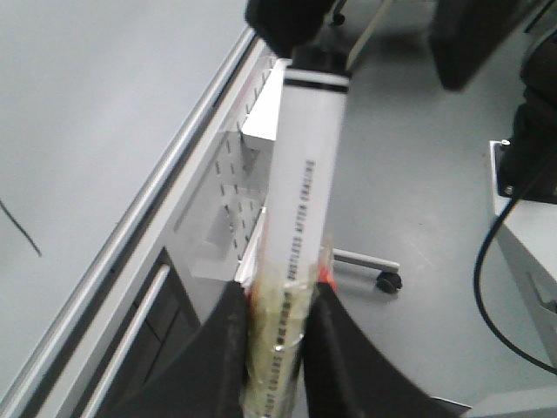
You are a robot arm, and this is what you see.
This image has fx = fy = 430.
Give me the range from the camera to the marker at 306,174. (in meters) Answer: 0.096 meters.
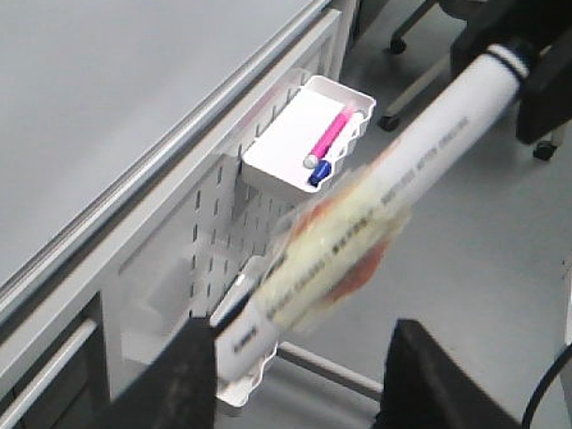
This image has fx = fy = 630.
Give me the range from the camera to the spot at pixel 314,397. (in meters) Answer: 1.251 meters.
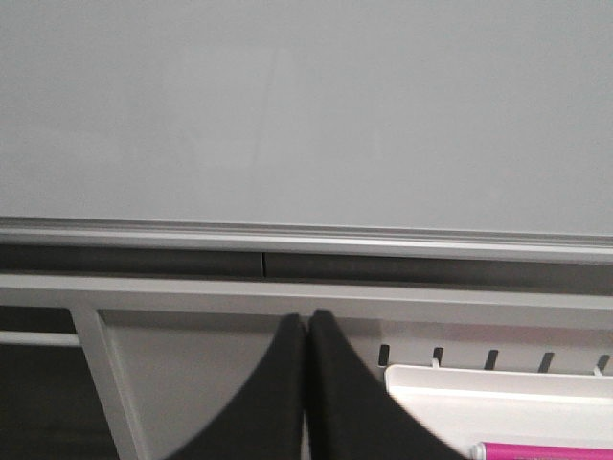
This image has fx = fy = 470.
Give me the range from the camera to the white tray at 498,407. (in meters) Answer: 0.350 meters.
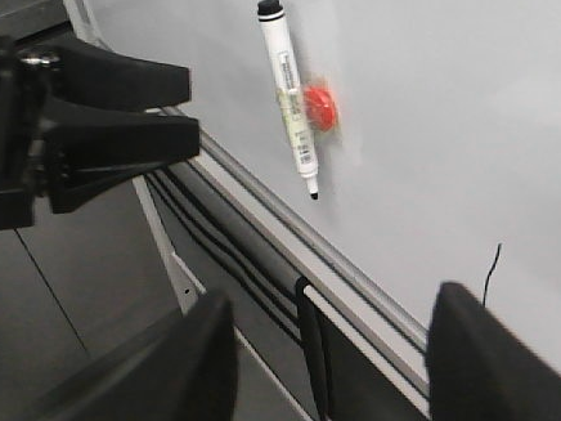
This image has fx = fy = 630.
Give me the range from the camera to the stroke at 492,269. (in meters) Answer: 0.319 meters.
